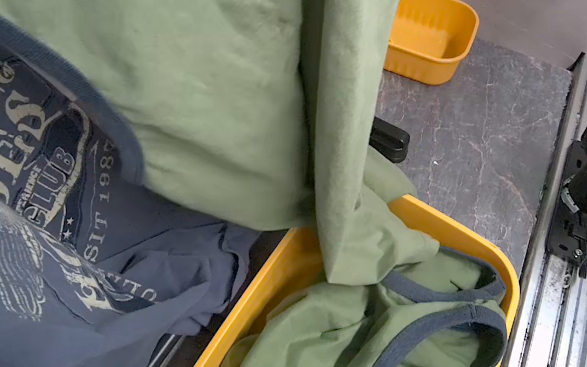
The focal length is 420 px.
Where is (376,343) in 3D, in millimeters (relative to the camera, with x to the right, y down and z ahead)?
(76, 134, 378)

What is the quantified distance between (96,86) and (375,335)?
297 millimetres

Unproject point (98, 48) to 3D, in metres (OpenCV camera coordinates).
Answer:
(-0.108, -0.071, 0.236)

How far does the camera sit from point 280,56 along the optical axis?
283mm

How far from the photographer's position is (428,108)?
67.8cm

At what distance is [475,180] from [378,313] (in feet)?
0.94

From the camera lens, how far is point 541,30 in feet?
2.49

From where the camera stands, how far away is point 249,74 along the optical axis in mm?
280

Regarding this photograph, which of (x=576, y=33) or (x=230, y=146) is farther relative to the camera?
(x=576, y=33)

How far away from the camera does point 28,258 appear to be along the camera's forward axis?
23.4 centimetres

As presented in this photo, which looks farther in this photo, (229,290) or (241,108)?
(229,290)

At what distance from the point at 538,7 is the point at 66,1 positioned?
0.79 metres

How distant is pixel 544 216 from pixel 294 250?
0.36 meters

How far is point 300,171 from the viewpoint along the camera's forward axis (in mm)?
347

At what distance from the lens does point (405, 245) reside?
1.373 feet

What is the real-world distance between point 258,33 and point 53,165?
221mm

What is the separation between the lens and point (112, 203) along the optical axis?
426mm

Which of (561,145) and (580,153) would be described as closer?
(580,153)

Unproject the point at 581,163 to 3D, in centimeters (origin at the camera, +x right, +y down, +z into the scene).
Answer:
(37.7, -2.5, 52.7)

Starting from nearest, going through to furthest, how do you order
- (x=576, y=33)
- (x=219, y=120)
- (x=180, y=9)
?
(x=180, y=9) < (x=219, y=120) < (x=576, y=33)

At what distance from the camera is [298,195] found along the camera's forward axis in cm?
35.8

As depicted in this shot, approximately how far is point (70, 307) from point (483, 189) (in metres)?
0.54

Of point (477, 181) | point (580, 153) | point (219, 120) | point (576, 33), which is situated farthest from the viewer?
point (576, 33)
